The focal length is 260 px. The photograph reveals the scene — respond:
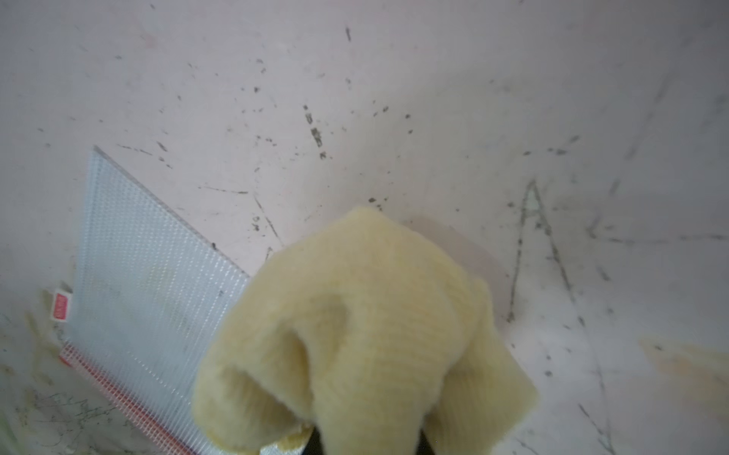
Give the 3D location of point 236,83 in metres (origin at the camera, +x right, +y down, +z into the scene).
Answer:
(-0.049, -0.052, 0.102)

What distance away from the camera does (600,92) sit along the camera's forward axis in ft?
0.239

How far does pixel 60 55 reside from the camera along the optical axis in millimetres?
123

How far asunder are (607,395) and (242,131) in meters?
0.171

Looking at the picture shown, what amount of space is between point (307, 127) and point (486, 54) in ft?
0.209

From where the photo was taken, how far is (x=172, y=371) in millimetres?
168

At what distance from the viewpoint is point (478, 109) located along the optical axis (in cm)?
8.2

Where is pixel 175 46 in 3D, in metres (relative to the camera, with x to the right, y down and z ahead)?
(-0.076, -0.068, 0.105)

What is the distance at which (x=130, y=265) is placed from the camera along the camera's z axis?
0.150 metres

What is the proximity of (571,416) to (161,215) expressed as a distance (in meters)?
0.204

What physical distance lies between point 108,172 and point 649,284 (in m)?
0.237

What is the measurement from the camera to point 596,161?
7.7cm

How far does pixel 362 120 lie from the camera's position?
92 mm

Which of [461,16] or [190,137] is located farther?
[190,137]

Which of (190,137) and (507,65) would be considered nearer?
(507,65)

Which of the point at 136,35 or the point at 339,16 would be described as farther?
the point at 136,35

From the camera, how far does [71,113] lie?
13.1 cm

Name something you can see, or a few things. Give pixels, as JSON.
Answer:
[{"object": "folded yellow cloth", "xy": [362, 334]}]
